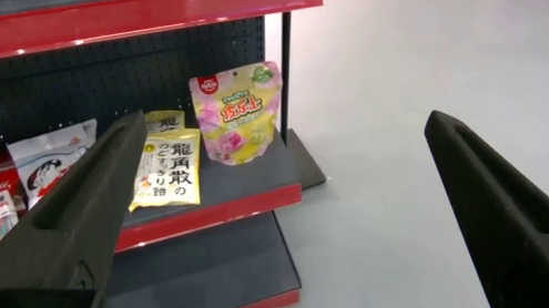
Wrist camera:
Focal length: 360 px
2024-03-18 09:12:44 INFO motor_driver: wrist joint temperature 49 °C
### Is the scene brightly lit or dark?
The scene is brightly lit, with a pale, shiny floor.

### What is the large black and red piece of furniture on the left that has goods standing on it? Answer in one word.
Shelf

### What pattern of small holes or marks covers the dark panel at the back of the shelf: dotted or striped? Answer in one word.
Dotted

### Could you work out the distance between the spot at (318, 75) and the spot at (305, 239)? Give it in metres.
Looks like 0.98 m.

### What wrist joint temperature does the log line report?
The log line reports a wrist joint temperature of 49 °C.

